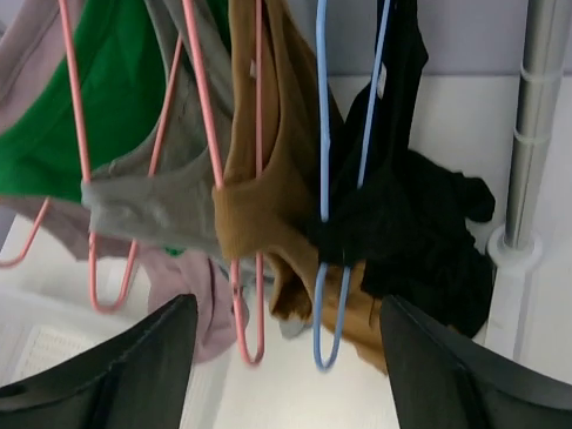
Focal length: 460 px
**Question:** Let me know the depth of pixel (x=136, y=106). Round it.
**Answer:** 17 inches

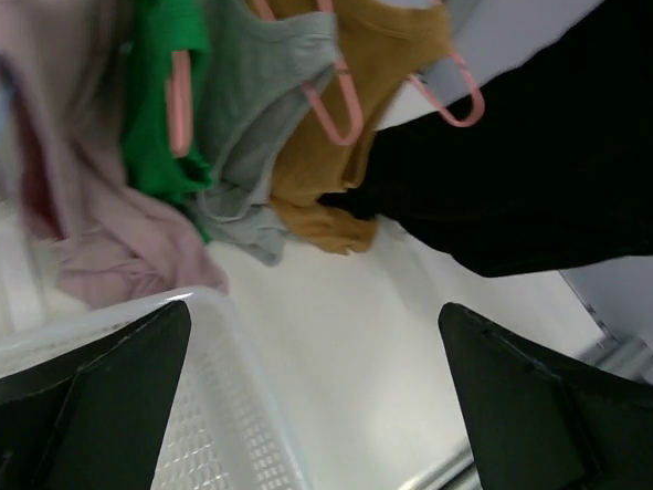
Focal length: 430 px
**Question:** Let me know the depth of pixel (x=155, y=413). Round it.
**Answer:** 4 inches

